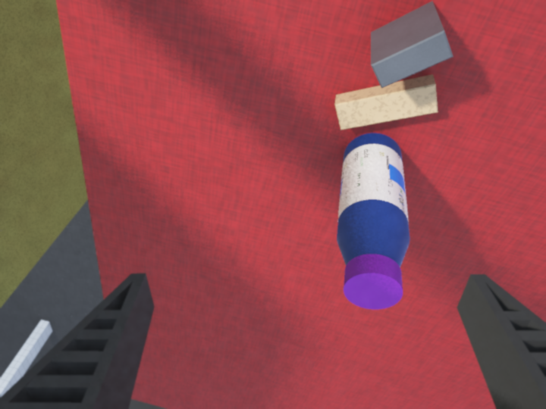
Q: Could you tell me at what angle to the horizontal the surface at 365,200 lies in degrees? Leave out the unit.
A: 89
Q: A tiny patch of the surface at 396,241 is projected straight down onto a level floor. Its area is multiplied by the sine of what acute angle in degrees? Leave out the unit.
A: 18
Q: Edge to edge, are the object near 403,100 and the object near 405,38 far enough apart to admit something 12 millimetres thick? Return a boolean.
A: True
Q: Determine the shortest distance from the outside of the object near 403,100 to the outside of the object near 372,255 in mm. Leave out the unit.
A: 15
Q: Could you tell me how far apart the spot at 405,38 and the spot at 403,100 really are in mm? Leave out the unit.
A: 51
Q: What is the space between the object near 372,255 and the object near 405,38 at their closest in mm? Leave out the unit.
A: 57
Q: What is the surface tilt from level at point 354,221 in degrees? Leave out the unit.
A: 73
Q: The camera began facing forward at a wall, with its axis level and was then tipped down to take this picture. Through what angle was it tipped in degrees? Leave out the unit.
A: 48
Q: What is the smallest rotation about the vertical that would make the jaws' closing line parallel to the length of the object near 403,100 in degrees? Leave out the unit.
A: 18
